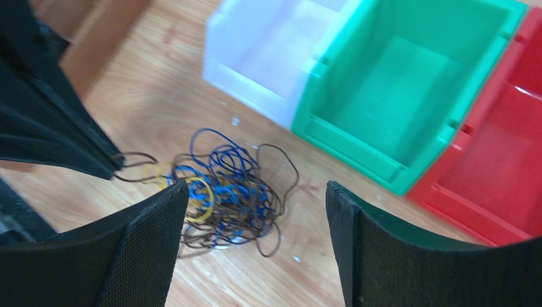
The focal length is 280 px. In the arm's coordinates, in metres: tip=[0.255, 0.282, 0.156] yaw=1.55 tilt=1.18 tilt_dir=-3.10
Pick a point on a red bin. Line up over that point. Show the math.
Red bin: at (479, 188)
Going straight down, the gripper lands at: (285, 213)
Gap right in the image ≈ 0.187 m
Gap up in the image ≈ 0.020 m
Image right, in the arm's axes = (cos(yaw), sin(yaw)) = (cos(1.55), sin(1.55)) = (0.021, 1.000)
Image up, in the arm's axes = (-sin(yaw), cos(yaw)) = (-1.000, 0.021)
Move = gap right * image right + gap up * image up = 0.187 * (0.021, 1.000) + 0.020 * (-1.000, 0.021) = (-0.016, 0.187) m
Target = tip + move = (0.255, 0.282) + (-0.016, 0.187) = (0.239, 0.469) m
Distance to move = sqrt((-0.016)^2 + 0.187^2) = 0.188 m
Lined up before the move (within 0.02 m)? 0.188 >= 0.02, so no
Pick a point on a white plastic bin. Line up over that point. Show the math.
White plastic bin: at (270, 35)
Going straight down, the gripper lands at: (285, 213)
Gap right in the image ≈ -0.015 m
Gap up in the image ≈ 0.220 m
Image right, in the arm's axes = (cos(yaw), sin(yaw)) = (cos(1.55), sin(1.55)) = (0.021, 1.000)
Image up, in the arm's axes = (-sin(yaw), cos(yaw)) = (-1.000, 0.021)
Move = gap right * image right + gap up * image up = -0.015 * (0.021, 1.000) + 0.220 * (-1.000, 0.021) = (-0.220, -0.010) m
Target = tip + move = (0.255, 0.282) + (-0.220, -0.010) = (0.035, 0.272) m
Distance to move = sqrt((-0.220)^2 + (-0.010)^2) = 0.220 m
Lined up before the move (within 0.02 m)? 0.220 >= 0.02, so no
